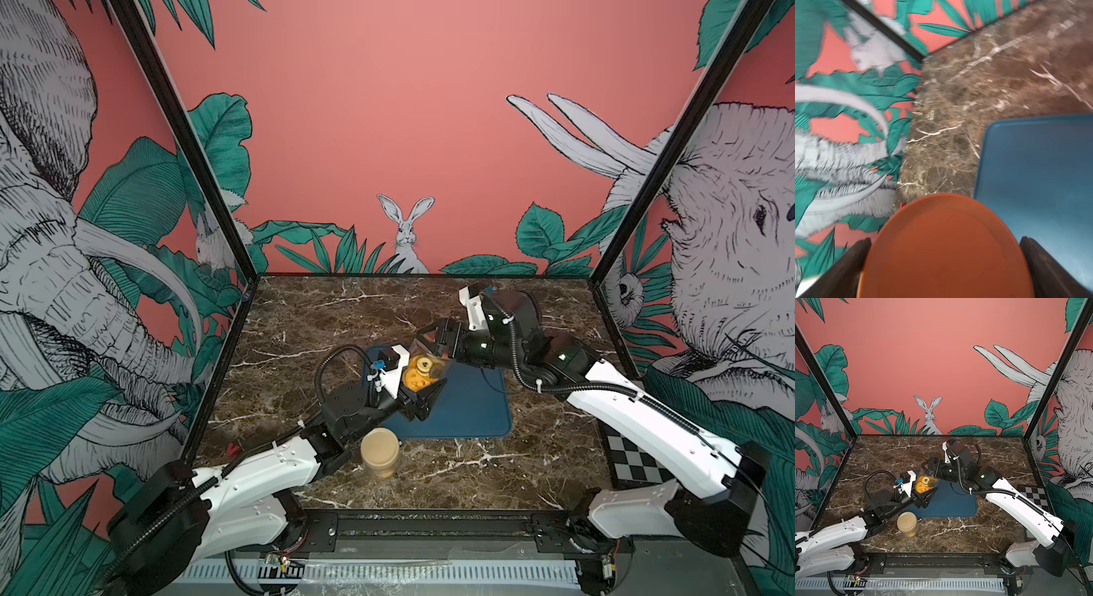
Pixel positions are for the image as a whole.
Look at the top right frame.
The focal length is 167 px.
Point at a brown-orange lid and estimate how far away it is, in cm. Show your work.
Position in the image: (946, 257)
Endpoints: (872, 245), (1019, 245)
Size in the image = 1019 − 872 = 147 px
Actual size ≈ 7.2 cm
Depth = focal length × actual size ÷ size in the image = 167 × 7.2 ÷ 147 = 8.2 cm
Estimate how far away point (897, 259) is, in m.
0.080
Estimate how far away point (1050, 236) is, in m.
0.298
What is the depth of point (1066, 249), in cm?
27.9
